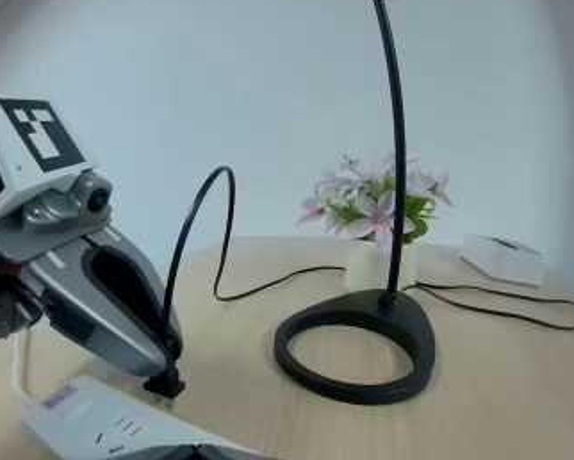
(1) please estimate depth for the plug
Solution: 138 mm.
